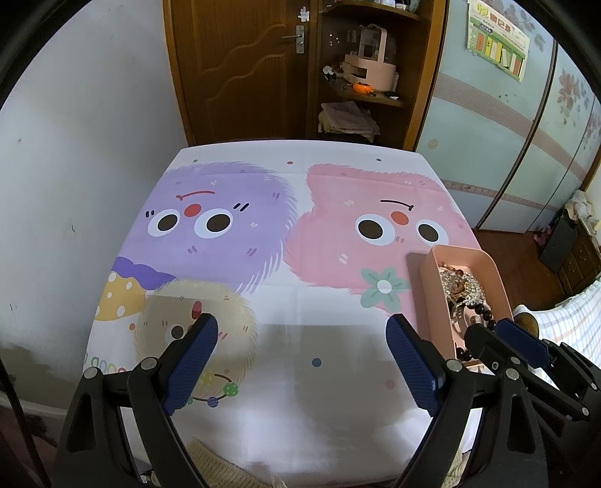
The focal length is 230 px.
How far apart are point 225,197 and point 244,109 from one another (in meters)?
1.210

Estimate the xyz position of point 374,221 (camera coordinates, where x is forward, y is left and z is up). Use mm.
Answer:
(366, -125, 56)

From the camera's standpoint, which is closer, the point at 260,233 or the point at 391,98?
the point at 260,233

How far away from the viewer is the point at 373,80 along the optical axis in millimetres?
726

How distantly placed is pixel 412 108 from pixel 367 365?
900mm

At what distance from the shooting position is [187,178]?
432 mm

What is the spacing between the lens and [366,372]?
0.741ft

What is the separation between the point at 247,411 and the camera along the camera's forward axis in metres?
0.197

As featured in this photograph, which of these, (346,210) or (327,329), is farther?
(346,210)

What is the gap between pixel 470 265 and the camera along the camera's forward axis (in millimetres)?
305

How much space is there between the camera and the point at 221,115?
126.4 cm

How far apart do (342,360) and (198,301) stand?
190 mm

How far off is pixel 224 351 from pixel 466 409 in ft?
0.801

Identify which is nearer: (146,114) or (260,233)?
(260,233)

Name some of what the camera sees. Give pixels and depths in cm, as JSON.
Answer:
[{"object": "table", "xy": [301, 150], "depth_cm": 49.7}, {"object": "pink organizer", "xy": [370, 68], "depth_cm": 68.1}, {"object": "wooden door", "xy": [240, 68], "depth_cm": 100.7}]

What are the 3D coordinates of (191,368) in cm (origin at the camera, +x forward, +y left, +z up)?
(8.1, 4.5, -4.8)

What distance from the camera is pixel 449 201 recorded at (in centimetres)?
41.7

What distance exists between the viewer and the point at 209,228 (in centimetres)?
34.8
